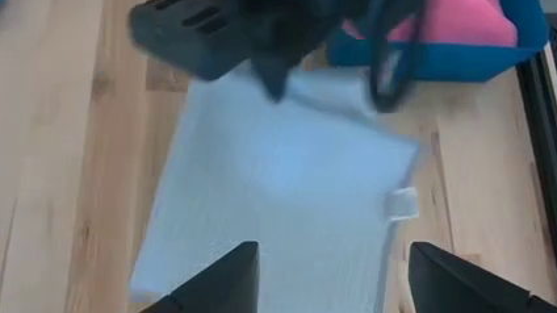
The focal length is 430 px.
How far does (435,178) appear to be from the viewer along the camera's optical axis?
1.226 ft

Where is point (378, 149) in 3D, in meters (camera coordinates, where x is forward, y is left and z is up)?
(0.377, -0.090, 0.006)

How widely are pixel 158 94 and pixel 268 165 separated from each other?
11.2cm

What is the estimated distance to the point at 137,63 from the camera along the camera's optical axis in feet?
1.243

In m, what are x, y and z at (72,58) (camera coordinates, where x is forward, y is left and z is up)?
(0.374, 0.174, 0.083)

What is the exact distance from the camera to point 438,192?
0.369m

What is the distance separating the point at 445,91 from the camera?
1.337 ft

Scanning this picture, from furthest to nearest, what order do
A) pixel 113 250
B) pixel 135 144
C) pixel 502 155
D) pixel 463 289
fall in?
pixel 502 155, pixel 135 144, pixel 113 250, pixel 463 289

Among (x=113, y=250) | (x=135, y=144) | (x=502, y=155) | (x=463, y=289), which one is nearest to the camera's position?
(x=463, y=289)

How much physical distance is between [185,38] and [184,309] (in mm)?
147

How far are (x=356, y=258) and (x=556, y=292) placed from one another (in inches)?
7.07

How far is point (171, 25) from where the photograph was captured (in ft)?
0.633

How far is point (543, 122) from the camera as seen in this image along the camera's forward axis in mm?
390

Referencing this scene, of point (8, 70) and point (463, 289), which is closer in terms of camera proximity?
point (463, 289)

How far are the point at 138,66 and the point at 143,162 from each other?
0.289 feet

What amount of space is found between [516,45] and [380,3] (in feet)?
0.792

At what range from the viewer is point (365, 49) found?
365 mm

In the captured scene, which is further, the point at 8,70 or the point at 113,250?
the point at 8,70

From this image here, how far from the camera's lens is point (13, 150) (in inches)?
13.39

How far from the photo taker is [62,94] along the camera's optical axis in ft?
1.185

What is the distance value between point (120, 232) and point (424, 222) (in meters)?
0.248

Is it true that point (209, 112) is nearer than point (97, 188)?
No

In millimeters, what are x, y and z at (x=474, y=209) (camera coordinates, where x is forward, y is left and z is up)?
(368, -174, -47)
